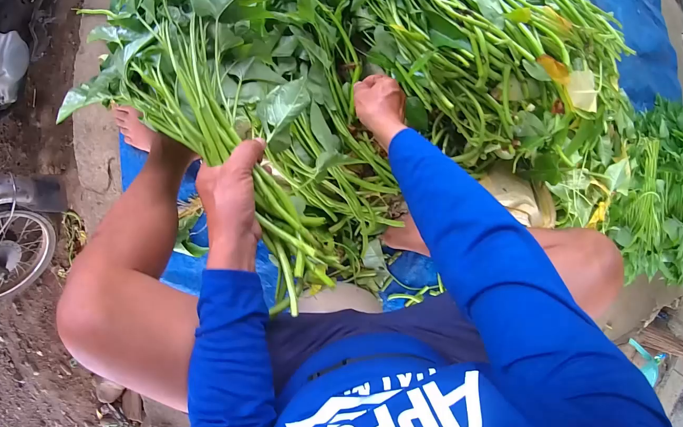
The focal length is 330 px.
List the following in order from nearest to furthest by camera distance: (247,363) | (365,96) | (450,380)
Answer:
1. (450,380)
2. (247,363)
3. (365,96)

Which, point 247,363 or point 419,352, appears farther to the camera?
point 419,352

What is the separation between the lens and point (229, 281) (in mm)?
326

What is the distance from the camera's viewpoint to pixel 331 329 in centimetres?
45.1

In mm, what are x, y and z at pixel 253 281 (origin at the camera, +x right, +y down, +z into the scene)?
(-101, 77, 354)

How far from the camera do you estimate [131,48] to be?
306 mm

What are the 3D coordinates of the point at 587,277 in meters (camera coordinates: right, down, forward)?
(0.346, 0.082, 0.350)

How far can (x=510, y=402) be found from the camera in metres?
0.175

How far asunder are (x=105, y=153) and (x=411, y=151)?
66.2 centimetres

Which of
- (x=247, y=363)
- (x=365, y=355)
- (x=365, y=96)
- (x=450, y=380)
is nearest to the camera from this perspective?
(x=450, y=380)

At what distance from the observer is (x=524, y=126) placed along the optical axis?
0.485m

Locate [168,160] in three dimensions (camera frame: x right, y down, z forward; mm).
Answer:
(-293, -94, 491)

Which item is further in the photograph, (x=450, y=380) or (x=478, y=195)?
(x=478, y=195)

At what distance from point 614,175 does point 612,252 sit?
441mm

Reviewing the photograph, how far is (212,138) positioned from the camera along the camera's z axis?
1.177ft

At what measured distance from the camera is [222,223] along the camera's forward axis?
13.08 inches

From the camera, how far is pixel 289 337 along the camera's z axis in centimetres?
42.0

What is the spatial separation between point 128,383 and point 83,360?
60 mm

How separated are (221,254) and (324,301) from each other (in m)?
0.372

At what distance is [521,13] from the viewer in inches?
15.24

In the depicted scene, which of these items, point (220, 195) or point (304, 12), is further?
point (304, 12)

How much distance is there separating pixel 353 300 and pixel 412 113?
0.421 m

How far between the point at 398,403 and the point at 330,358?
0.488 ft
